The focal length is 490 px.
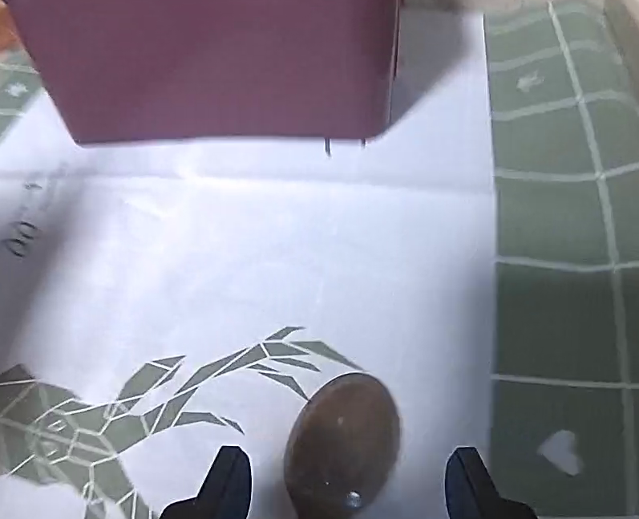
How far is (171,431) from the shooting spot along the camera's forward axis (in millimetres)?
153

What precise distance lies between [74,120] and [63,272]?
0.09m

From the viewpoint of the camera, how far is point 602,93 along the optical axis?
209mm

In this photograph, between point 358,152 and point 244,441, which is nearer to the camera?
point 244,441

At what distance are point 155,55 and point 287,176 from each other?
0.08 m

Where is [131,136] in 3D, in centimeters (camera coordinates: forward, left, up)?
(24.4, 9.9, 6.7)

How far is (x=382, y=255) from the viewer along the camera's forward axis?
18.6 centimetres

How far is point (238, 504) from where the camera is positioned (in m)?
0.10

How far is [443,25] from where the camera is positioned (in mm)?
293

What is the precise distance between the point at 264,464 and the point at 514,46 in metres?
0.26

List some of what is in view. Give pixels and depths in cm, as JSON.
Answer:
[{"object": "cloth", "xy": [270, 236], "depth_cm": 19.8}, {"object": "holder", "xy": [222, 35], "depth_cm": 19.0}, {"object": "dark spoon", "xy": [342, 436], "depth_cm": 14.1}]

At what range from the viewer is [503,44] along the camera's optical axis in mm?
269

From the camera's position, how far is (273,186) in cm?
21.4

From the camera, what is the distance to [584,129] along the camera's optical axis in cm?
20.3

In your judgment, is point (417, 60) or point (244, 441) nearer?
point (244, 441)

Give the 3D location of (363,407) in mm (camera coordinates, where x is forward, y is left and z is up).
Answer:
(146, -13, -45)

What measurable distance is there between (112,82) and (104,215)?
0.07 meters

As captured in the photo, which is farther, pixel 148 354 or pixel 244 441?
pixel 148 354
